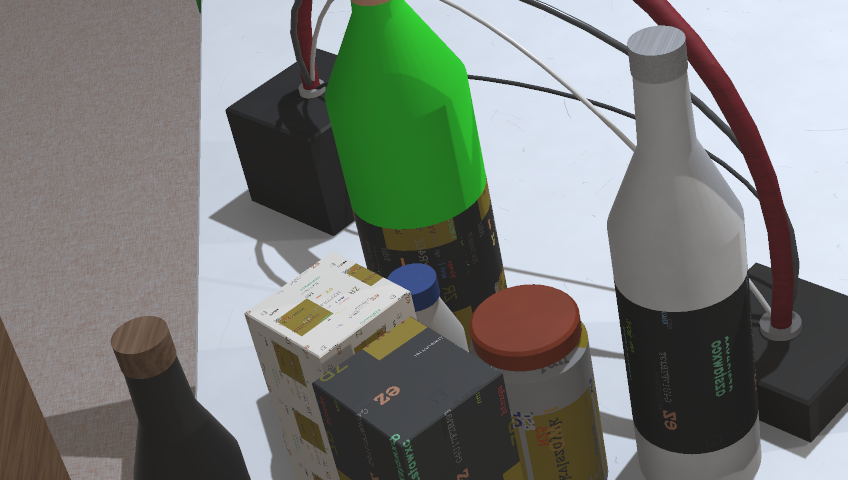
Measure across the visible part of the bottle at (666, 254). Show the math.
True span: about 7.4 cm
Opposite edges: (611, 259), (746, 249)
Apparent span = sqrt((746 - 611)^2 + (259 - 249)^2) = 135 px
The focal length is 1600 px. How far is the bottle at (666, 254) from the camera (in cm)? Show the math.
Distance from the camera = focal length * true span / apparent span = 1600 * 7.4 / 135 = 87.7 cm
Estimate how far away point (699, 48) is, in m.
0.93
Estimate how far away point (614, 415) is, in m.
1.04
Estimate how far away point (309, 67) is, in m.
1.25
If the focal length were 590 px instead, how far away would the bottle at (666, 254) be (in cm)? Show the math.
Distance from the camera = focal length * true span / apparent span = 590 * 7.4 / 135 = 32.3 cm
